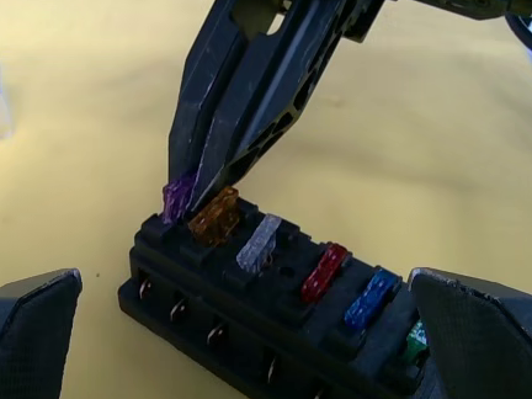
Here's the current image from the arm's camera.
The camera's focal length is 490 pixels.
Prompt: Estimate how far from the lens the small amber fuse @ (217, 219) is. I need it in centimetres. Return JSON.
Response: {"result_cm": 14.0}

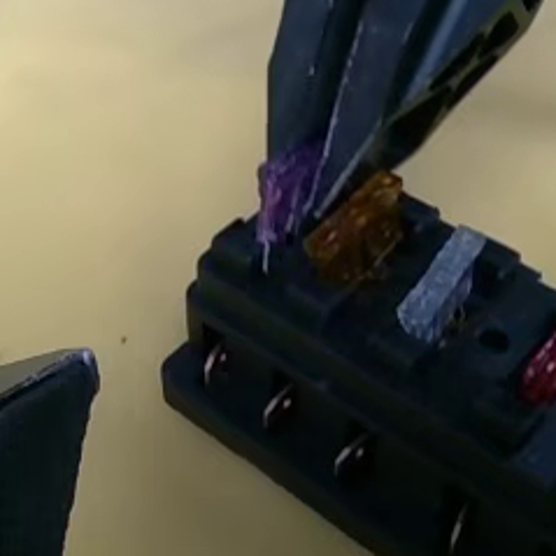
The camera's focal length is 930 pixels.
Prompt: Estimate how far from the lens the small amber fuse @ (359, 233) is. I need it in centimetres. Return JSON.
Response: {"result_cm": 13.6}

